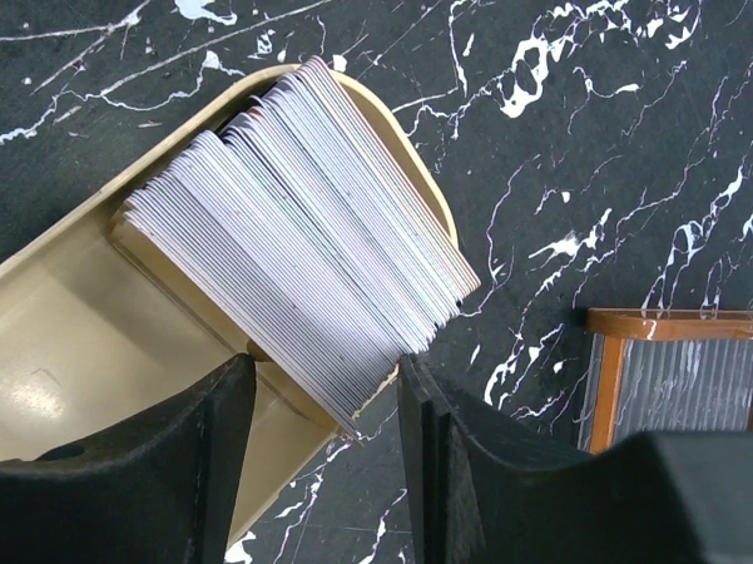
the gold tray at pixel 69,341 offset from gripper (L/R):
left by 8.4cm
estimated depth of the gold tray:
15.9cm
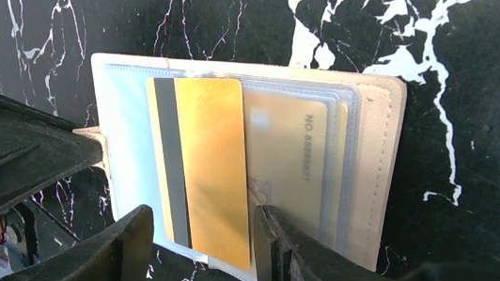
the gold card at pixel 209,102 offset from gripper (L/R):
right by 0.3cm
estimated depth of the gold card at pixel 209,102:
15.5cm
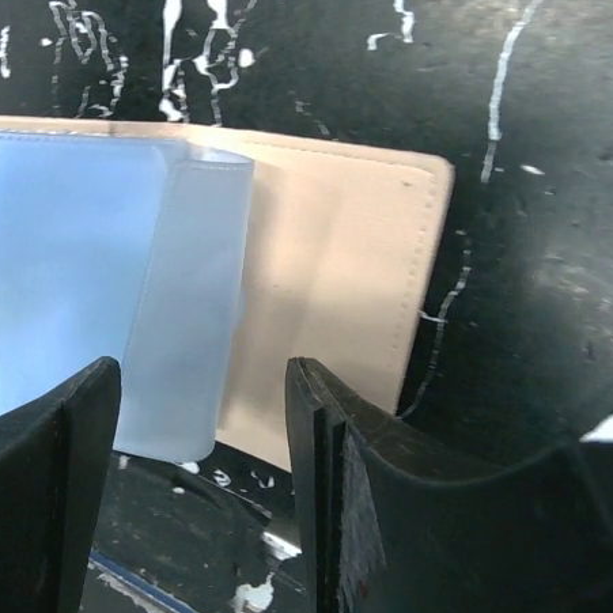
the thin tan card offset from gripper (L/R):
right by 4.1cm
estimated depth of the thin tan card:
14.8cm
